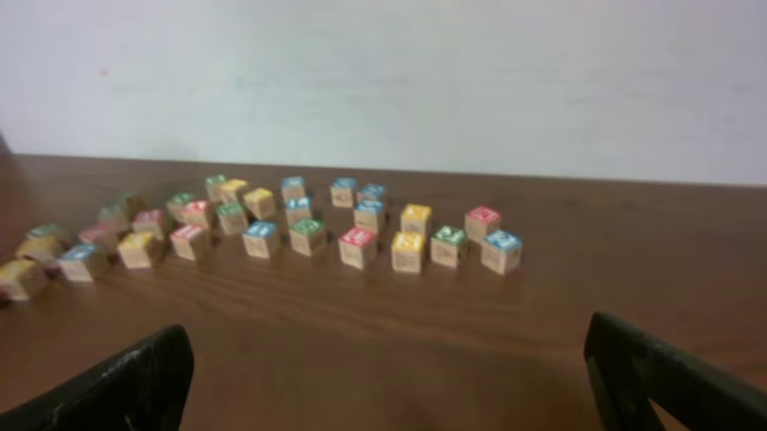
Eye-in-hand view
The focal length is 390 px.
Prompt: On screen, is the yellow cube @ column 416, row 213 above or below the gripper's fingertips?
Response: above

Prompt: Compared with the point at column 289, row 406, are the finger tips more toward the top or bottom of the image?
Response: top

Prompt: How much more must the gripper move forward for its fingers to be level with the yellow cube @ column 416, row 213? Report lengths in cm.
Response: ~34.6cm

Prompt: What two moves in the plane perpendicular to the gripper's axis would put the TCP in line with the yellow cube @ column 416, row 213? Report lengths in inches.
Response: right: 1.6in, down: 4.7in

